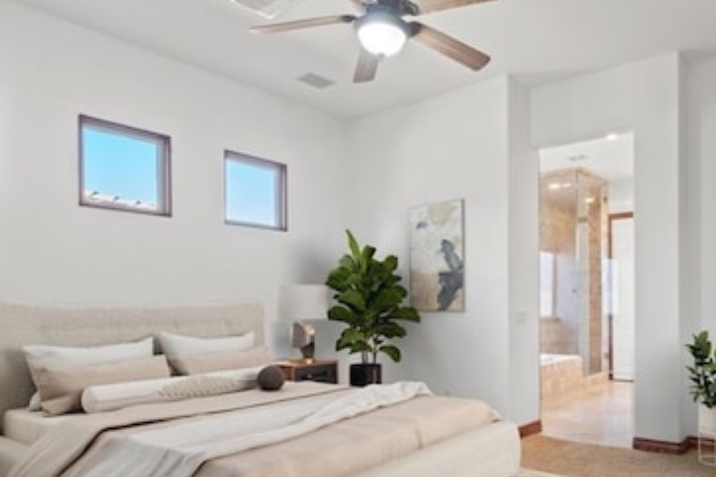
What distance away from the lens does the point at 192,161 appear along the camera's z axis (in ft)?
17.1

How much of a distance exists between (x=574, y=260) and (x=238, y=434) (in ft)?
21.9

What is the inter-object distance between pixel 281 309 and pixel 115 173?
1.61 meters

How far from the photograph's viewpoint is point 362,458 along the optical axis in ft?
8.58

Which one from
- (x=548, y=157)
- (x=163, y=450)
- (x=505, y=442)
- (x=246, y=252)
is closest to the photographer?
(x=163, y=450)

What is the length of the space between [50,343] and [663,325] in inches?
168

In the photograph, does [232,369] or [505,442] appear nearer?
[505,442]

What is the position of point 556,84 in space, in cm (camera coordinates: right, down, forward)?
(176, -134, 525)

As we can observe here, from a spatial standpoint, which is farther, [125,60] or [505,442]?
[125,60]

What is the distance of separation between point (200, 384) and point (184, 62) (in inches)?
107

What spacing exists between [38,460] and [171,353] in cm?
155

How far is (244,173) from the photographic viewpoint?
5678 millimetres

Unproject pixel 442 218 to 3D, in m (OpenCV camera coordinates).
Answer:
(0.79, -0.17, 5.49)

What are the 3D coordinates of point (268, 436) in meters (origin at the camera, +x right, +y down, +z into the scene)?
(-0.37, 0.85, 2.56)

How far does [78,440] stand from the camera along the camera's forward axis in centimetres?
276

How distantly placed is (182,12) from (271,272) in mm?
2237

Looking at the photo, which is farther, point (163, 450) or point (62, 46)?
point (62, 46)

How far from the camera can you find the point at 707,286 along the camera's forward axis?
442 centimetres

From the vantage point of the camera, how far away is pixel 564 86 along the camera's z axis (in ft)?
17.0

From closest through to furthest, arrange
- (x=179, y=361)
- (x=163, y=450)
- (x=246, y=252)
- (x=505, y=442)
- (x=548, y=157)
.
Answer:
(x=163, y=450)
(x=505, y=442)
(x=179, y=361)
(x=246, y=252)
(x=548, y=157)

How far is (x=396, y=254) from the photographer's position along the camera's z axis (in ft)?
19.3

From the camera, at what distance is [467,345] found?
5190 mm

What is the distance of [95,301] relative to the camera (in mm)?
4521
